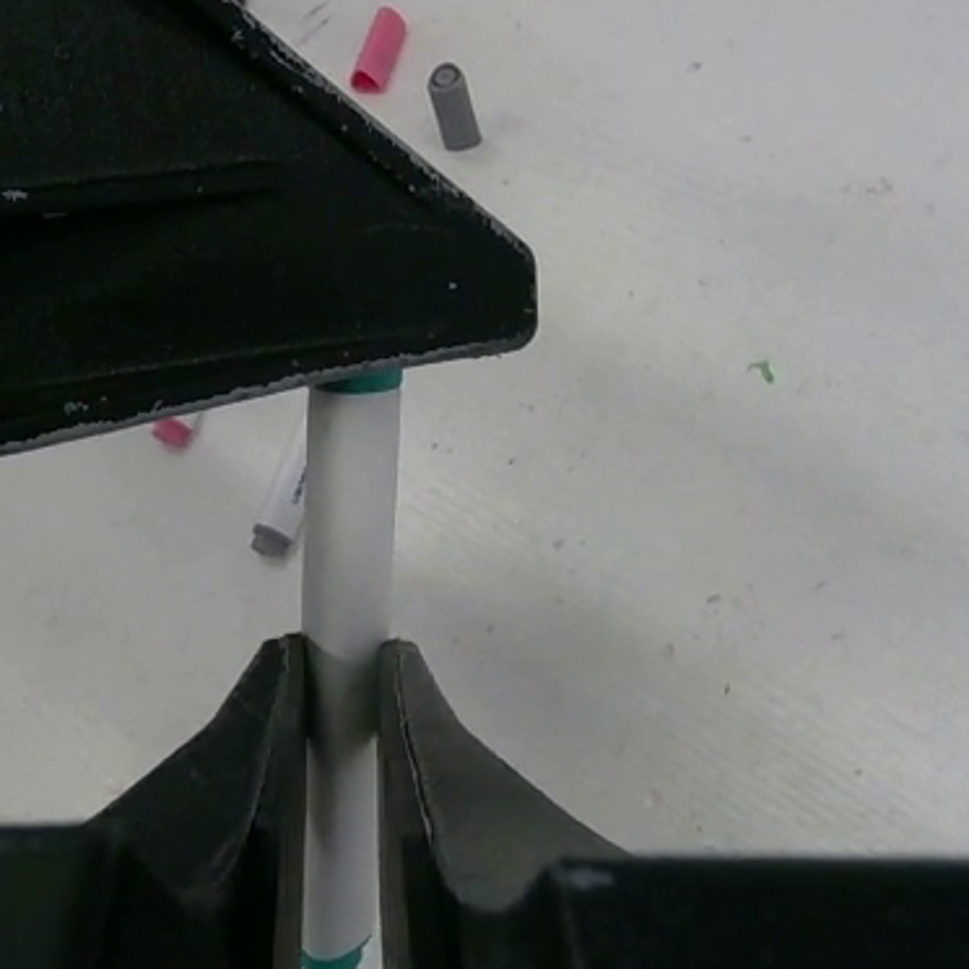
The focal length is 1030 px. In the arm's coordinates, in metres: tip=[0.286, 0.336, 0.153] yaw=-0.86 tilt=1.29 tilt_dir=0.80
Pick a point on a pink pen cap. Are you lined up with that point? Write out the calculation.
Pink pen cap: at (388, 32)
Where the gripper would land, going straight down: (338, 627)
Error right in the image ≈ -0.024 m (measured in the arm's xy plane; from this camera angle, the point appears right of the landing spot)
Error up in the image ≈ 0.261 m
Image right, in the arm's axes = (cos(yaw), sin(yaw)) = (cos(-0.86), sin(-0.86)) = (0.652, -0.758)
Image up, in the arm's axes = (-sin(yaw), cos(yaw)) = (0.758, 0.652)
Move = error right × image right + error up × image up = -0.024 × (0.652, -0.758) + 0.261 × (0.758, 0.652) = (0.182, 0.188) m
New position = tip + move = (0.286, 0.336) + (0.182, 0.188) = (0.468, 0.524) m
Length of the move = √(0.182² + 0.188²) = 0.262 m
Lined up (within 0.02 m)? 0.262 ≥ 0.02, so no
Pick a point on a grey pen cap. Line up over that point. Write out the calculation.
Grey pen cap: at (450, 100)
Where the gripper would land, going straight down: (338, 627)
Error right in the image ≈ 0.001 m
Error up in the image ≈ 0.206 m
Image right, in the arm's axes = (cos(yaw), sin(yaw)) = (cos(-0.86), sin(-0.86)) = (0.652, -0.758)
Image up, in the arm's axes = (-sin(yaw), cos(yaw)) = (0.758, 0.652)
Move = error right × image right + error up × image up = 0.001 × (0.652, -0.758) + 0.206 × (0.758, 0.652) = (0.157, 0.134) m
New position = tip + move = (0.286, 0.336) + (0.157, 0.134) = (0.443, 0.470) m
Length of the move = √(0.157² + 0.134²) = 0.206 m
Lined up before moving (within 0.02 m)? 0.206 ≥ 0.02, so no
